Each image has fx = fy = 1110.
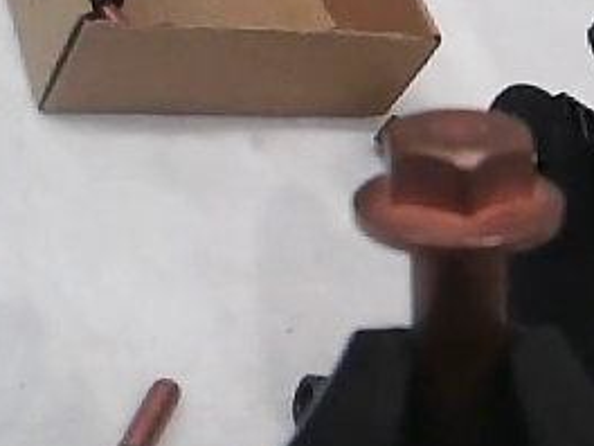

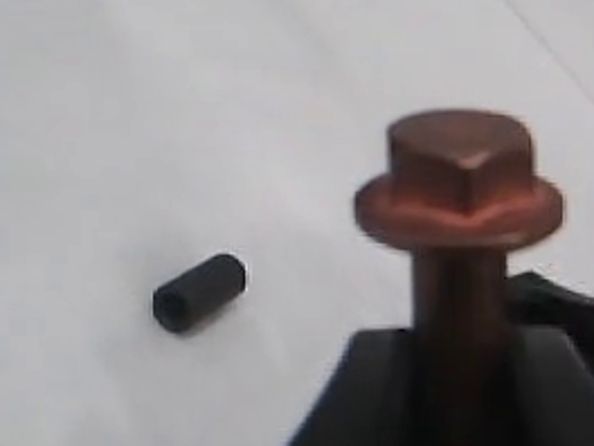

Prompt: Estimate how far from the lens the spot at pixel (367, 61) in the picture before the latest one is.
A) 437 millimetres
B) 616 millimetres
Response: A

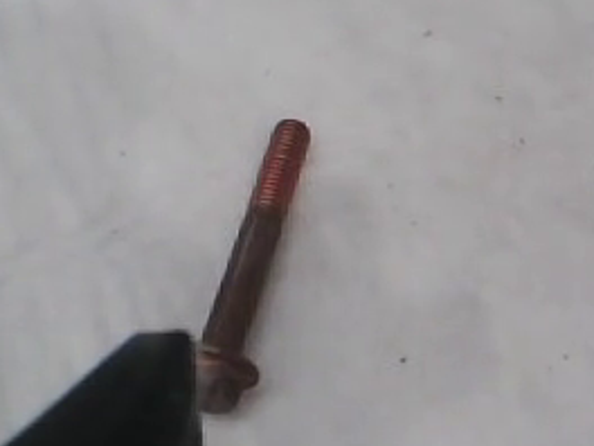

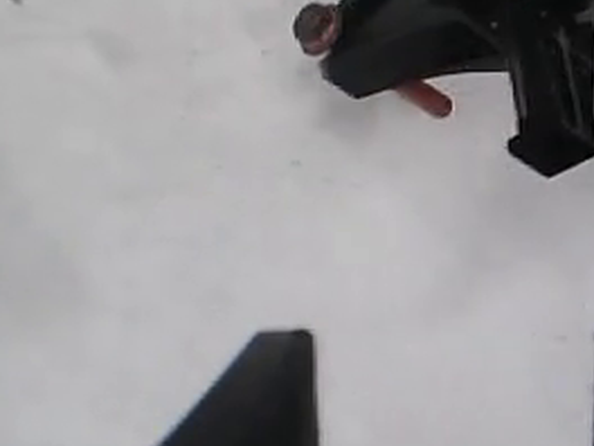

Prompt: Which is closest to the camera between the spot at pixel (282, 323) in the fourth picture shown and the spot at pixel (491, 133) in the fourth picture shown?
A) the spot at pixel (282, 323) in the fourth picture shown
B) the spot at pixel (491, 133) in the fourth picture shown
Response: A

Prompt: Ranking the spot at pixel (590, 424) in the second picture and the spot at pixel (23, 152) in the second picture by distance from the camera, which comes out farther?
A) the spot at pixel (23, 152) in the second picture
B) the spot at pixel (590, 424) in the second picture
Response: A

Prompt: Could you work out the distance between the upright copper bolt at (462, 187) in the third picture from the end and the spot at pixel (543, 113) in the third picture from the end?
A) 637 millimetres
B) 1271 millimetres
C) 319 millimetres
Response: A

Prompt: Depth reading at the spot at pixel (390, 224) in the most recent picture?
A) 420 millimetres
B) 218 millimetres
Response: A

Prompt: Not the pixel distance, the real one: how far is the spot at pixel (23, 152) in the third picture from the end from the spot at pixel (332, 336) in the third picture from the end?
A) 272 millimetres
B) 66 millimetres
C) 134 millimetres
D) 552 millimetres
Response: C

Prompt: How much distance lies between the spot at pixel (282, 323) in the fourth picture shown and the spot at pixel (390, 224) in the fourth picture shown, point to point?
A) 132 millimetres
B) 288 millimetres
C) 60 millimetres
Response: C

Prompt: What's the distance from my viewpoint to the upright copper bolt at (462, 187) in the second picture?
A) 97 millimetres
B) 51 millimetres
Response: A

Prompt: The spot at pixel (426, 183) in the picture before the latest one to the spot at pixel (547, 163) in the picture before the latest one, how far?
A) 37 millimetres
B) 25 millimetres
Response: A

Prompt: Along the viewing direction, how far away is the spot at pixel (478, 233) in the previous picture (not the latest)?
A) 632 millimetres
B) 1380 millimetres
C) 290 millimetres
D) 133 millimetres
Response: C

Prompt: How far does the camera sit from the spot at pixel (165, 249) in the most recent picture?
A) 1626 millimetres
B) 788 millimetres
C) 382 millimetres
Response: C

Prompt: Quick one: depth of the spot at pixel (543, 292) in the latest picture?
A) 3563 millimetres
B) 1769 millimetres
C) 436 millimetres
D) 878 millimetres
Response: C

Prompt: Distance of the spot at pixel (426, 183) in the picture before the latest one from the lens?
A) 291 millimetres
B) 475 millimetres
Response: A

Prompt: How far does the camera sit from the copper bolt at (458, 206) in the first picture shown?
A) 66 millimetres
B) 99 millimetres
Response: B

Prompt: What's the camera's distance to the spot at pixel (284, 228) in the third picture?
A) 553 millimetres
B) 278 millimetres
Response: B

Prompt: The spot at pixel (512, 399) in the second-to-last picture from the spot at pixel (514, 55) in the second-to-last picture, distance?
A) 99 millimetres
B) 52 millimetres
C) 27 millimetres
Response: A

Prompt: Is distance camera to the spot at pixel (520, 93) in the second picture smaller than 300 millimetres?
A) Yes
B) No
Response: B

